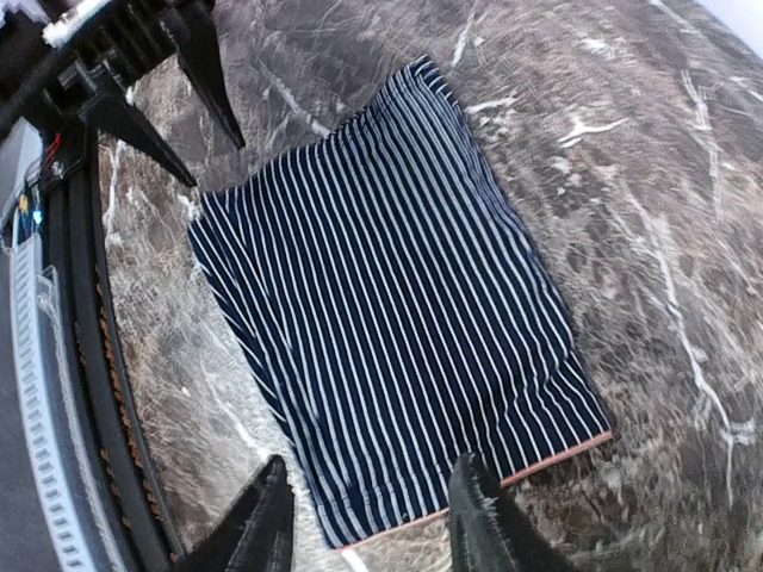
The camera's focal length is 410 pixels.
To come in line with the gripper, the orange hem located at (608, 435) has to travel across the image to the left.
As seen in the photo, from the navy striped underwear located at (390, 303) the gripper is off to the left.
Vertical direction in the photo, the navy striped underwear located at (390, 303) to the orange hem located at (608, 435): down.
